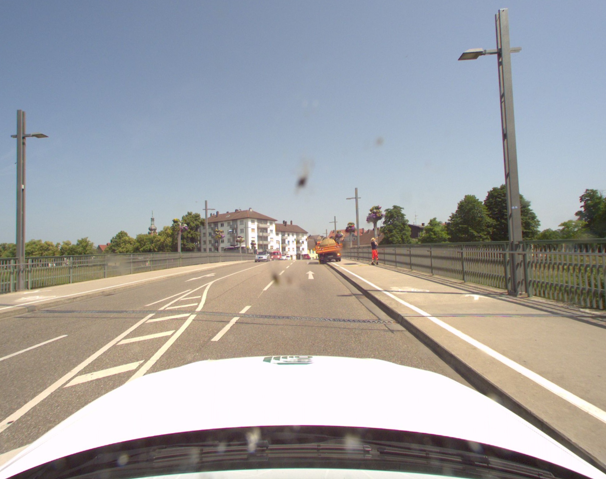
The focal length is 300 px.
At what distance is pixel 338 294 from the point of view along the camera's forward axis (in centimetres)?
978

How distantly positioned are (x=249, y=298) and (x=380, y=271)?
8.45 meters

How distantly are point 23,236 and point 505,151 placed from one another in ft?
53.6

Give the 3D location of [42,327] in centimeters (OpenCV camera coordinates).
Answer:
(-552, 183, 608)

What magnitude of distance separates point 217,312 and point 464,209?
81.6m

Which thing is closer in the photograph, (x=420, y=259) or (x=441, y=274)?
(x=441, y=274)

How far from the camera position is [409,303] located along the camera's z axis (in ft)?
24.0

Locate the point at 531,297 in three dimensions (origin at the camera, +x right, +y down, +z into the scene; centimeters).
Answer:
(518, 131, 728)

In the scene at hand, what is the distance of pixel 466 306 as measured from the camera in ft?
21.9

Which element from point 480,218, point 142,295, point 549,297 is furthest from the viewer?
point 480,218

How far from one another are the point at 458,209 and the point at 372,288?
77849 millimetres

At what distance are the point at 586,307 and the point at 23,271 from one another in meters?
16.9

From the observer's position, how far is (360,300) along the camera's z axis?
8.63 meters

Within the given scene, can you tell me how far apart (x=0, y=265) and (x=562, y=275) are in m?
16.4

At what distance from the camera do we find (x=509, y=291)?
787 cm

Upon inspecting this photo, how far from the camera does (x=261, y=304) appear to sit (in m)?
8.12

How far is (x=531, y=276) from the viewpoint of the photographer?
7.19 m

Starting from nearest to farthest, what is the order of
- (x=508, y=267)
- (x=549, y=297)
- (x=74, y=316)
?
1. (x=549, y=297)
2. (x=74, y=316)
3. (x=508, y=267)

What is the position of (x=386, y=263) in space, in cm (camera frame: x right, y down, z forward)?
(525, 154, 1973)

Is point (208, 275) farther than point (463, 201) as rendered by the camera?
No

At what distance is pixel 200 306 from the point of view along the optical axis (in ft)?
26.1

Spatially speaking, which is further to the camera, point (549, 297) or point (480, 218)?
point (480, 218)

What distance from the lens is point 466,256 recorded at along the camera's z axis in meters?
10.0
